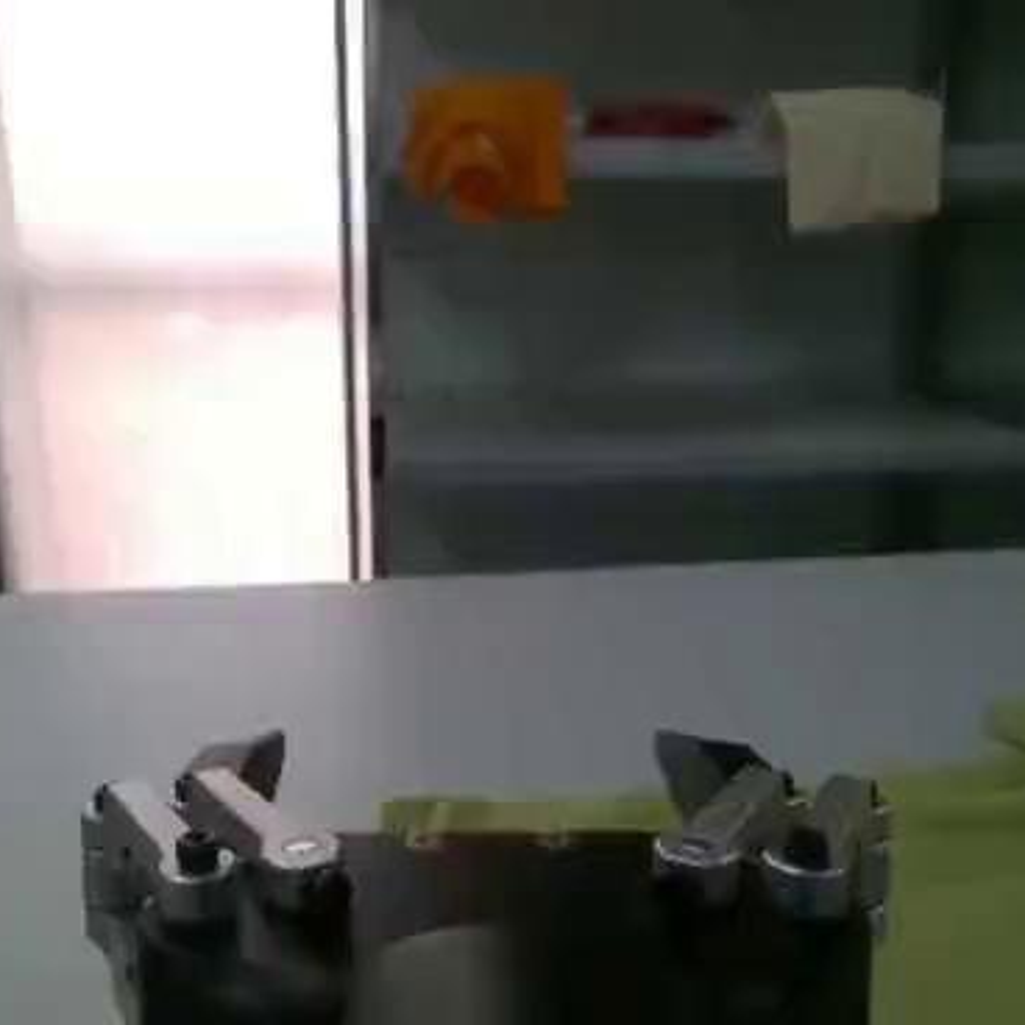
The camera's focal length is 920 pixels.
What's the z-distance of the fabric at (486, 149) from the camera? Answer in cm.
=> 101.0 cm
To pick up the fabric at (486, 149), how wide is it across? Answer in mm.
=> 182 mm
